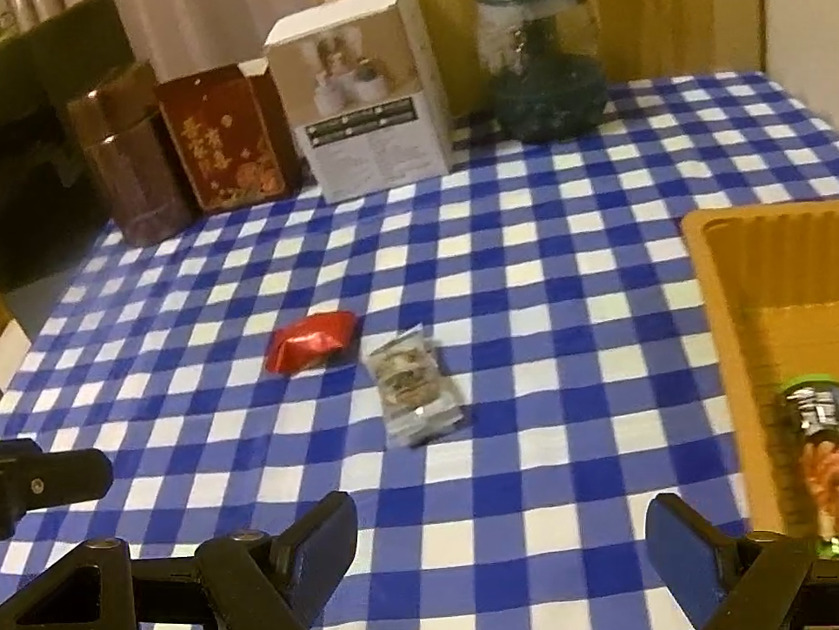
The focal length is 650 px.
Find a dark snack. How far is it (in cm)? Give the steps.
Position in the image: (414, 389)
Opposite edges: (379, 399), (449, 376)
Apparent span = √((449 - 379)² + (399 - 376)²) = 74 px
Actual span ≈ 4.5 cm
Distance from the camera = focal length · actual span / apparent span = 650 · 4.5 / 74 = 39.5 cm
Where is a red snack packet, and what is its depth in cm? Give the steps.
Position in the image: (311, 341)
Opposite edges: (265, 361), (356, 321)
Apparent span = √((356 - 265)² + (361 - 321)²) = 99 px
Actual span ≈ 7.4 cm
Distance from the camera = focal length · actual span / apparent span = 650 · 7.4 / 99 = 48.6 cm
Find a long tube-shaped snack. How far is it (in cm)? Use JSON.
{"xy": [825, 452], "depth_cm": 28.4}
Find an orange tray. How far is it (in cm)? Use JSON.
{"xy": [712, 270], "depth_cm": 34.8}
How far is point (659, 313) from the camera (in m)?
0.43
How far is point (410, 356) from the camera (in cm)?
41.3
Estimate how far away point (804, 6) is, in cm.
56.2
